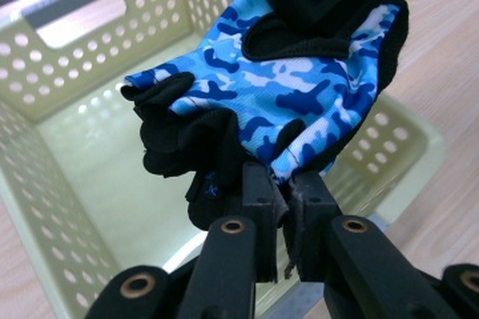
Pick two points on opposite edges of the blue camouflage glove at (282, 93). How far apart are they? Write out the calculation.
Real size: about 8.1 cm
Endpoints: (124, 93), (378, 93)
Apparent size = 378 - 124 = 254 px
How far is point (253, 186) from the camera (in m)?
0.08
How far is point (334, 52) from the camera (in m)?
0.11
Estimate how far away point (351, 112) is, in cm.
9.0
